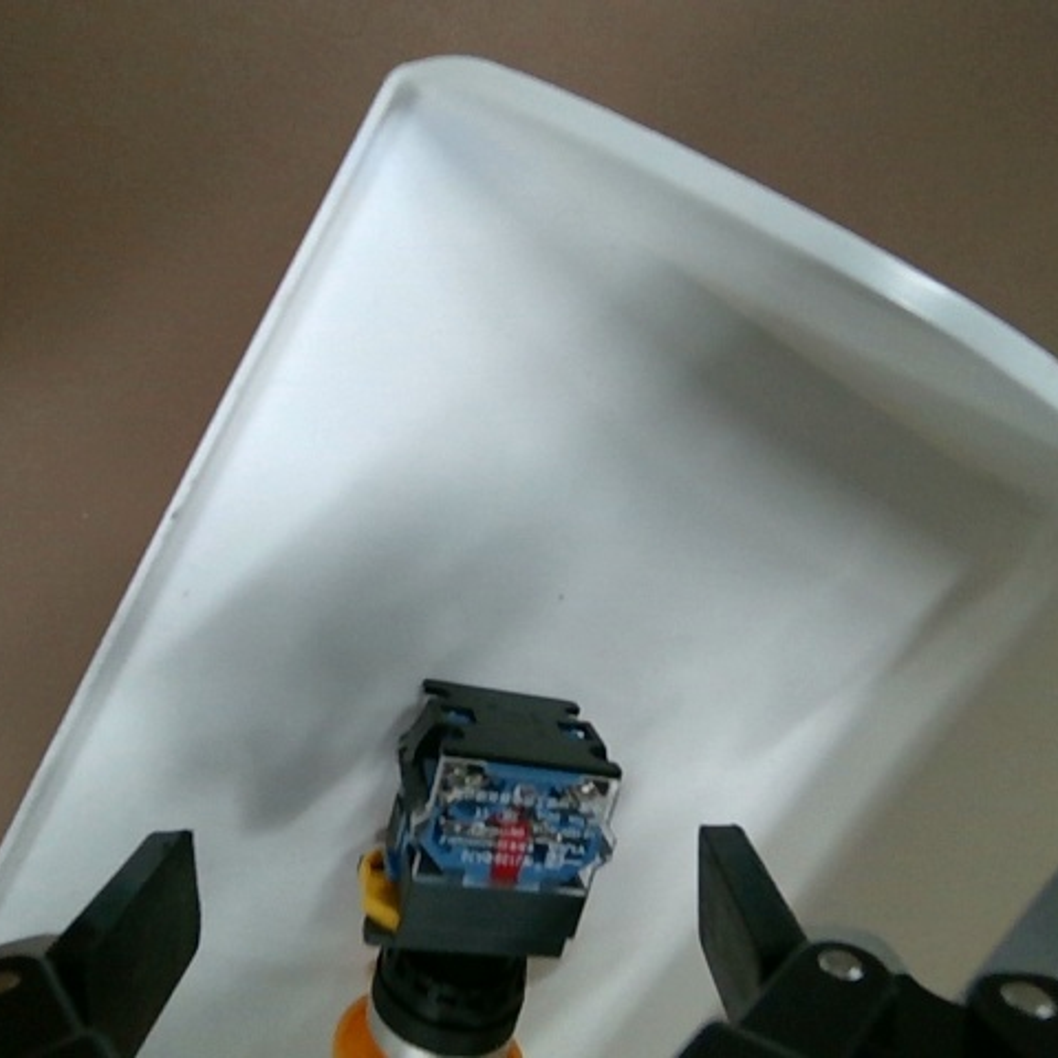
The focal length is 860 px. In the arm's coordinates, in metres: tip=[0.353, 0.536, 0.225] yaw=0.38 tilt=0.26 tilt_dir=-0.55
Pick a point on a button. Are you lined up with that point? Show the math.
Button: at (492, 849)
Going straight down, the gripper lands at: (447, 842)
Gap right in the image ≈ 0.008 m
Gap up in the image ≈ 0.006 m
Image right, in the arm's axes = (cos(yaw), sin(yaw)) = (cos(0.38), sin(0.38)) = (0.929, 0.371)
Image up, in the arm's axes = (-sin(yaw), cos(yaw)) = (-0.371, 0.929)
Move = gap right · image right + gap up · image up = 0.008 · (0.929, 0.371) + 0.006 · (-0.371, 0.929) = (0.005, 0.009) m
New position = tip + move = (0.353, 0.536) + (0.005, 0.009) = (0.358, 0.545) m
Distance to move = √(0.005² + 0.009²) = 0.010 m
Lined up (within 0.02 m)? 0.010 < 0.02, so yes
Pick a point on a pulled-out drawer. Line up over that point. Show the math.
Pulled-out drawer: at (521, 508)
Going straight down, the gripper lands at: (447, 842)
Gap right in the image ≈ 0.018 m
Gap up in the image ≈ 0.062 m
Image right, in the arm's axes = (cos(yaw), sin(yaw)) = (cos(0.38), sin(0.38)) = (0.929, 0.371)
Image up, in the arm's axes = (-sin(yaw), cos(yaw)) = (-0.371, 0.929)
Move = gap right · image right + gap up · image up = 0.018 · (0.929, 0.371) + 0.062 · (-0.371, 0.929) = (-0.006, 0.064) m
New position = tip + move = (0.353, 0.536) + (-0.006, 0.064) = (0.347, 0.600) m
Distance to move = √((-0.006)² + 0.064²) = 0.064 m
Already lined up (within 0.02 m)? 0.064 ≥ 0.02, so no
